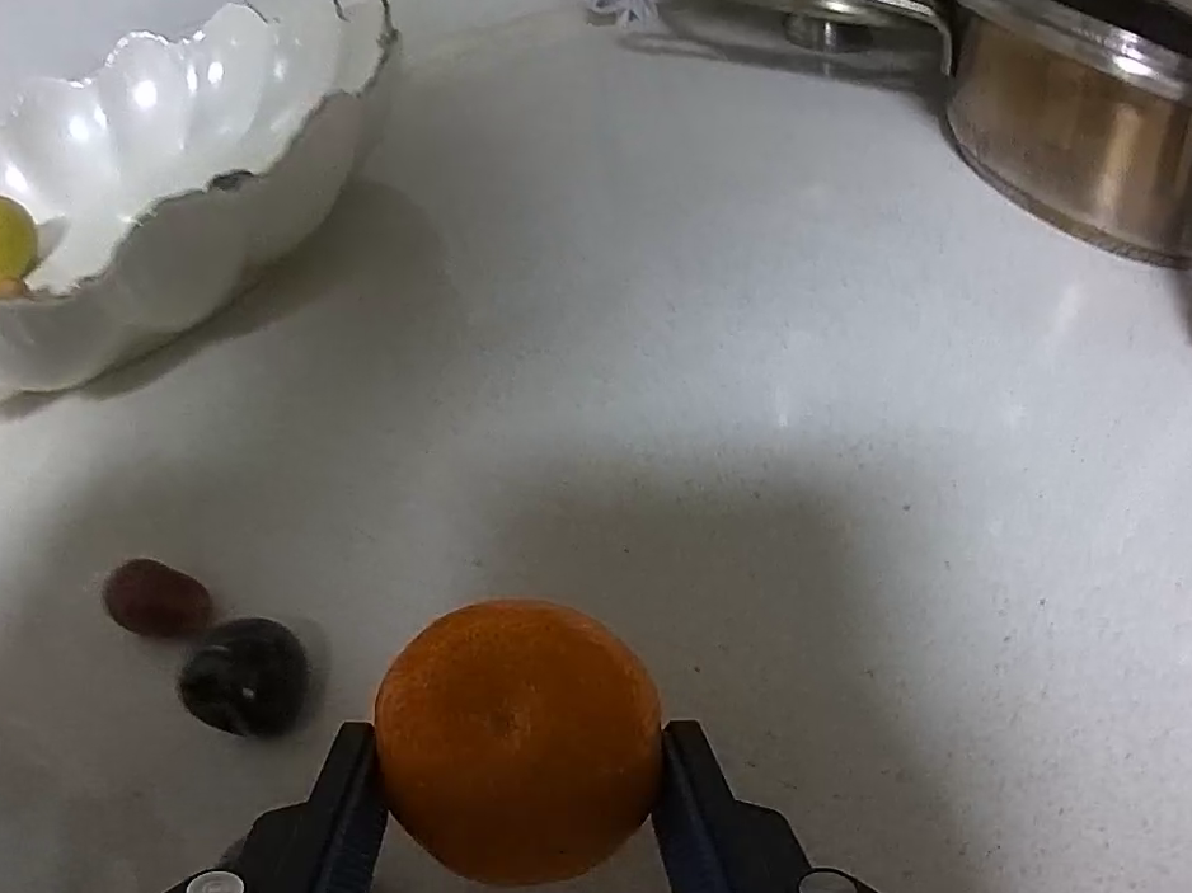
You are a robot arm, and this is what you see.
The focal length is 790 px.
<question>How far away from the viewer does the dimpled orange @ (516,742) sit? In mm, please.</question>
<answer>roughly 102 millimetres</answer>
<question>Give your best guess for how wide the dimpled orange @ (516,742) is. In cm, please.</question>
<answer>roughly 4 centimetres</answer>
